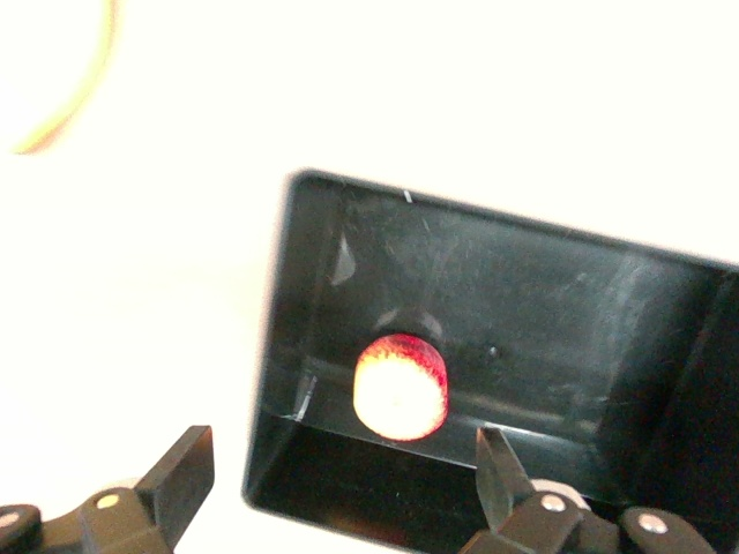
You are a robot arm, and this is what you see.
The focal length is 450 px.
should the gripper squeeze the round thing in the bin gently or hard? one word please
gently
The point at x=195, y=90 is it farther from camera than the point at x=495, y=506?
yes
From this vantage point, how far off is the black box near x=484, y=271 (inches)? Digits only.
13.6
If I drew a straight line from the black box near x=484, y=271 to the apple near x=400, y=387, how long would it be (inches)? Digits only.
4.4
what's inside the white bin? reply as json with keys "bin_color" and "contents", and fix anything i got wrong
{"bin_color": "black", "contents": "one round red and pale item that looks like an apple"}
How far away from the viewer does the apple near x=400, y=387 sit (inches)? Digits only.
12.1
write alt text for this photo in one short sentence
a robot gripper hovers over a black bin holding a single red, apple-like fruit on a bright white surface.
